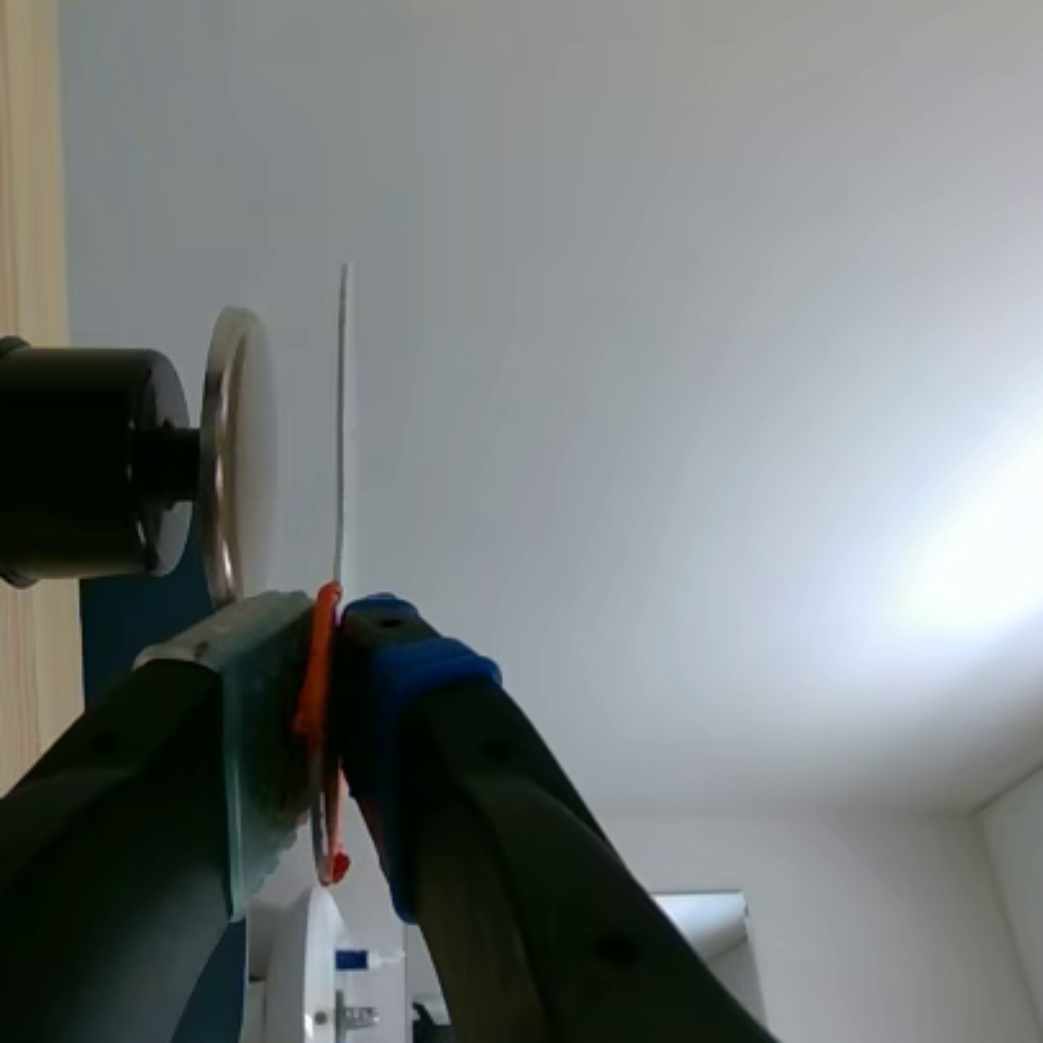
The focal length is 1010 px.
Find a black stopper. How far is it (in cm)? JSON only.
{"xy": [83, 449], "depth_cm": 14.7}
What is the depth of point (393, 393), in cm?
134.3
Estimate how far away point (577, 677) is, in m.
2.10
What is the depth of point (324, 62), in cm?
92.7
